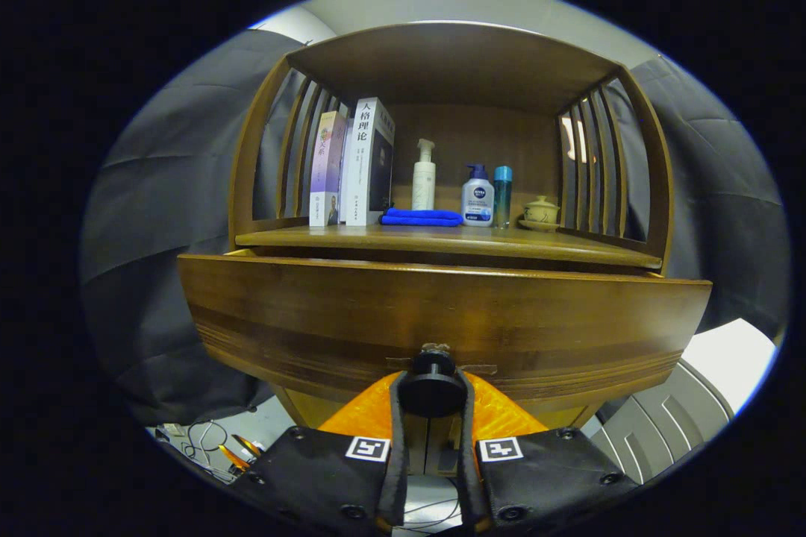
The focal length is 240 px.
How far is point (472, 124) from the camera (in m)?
0.500
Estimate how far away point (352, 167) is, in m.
0.343
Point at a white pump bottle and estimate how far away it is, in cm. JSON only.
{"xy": [424, 177], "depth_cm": 44.4}
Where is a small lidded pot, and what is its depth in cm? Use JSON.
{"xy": [541, 212], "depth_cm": 46.0}
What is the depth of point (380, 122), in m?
0.355
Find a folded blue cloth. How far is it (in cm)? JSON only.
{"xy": [422, 217], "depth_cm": 40.8}
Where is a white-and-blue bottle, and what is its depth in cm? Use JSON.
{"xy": [478, 197], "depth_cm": 44.8}
